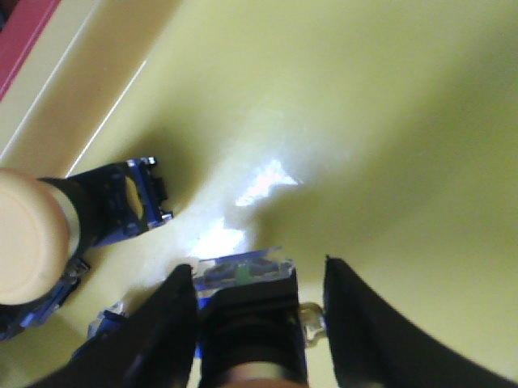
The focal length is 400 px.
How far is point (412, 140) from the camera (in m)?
0.160
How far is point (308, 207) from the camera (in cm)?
17.1
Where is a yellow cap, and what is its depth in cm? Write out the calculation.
Position in the image: (33, 221)
Edges: (34, 179), (34, 298)
Size in the image = 298 - 179 = 119 px
Physical size: about 3.4 cm
Distance from the camera = focal length * physical size / size in the image = 400 * 3.4 / 119 = 11.4 cm
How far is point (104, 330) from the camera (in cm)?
17.5
